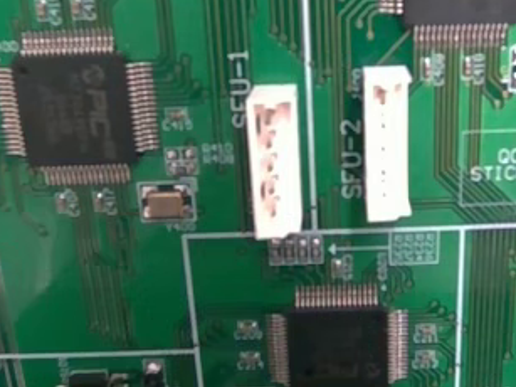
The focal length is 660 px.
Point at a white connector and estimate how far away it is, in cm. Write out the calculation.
Position in the image: (387, 93)
Endpoints: (387, 66), (387, 221)
Apparent size = 221 - 66 = 155 px
Real size: about 1.3 cm
Distance from the camera = focal length * real size / apparent size = 660 * 1.3 / 155 = 5.5 cm
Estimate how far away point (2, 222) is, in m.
0.062
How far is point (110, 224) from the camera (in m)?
0.062
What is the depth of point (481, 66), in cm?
5.7
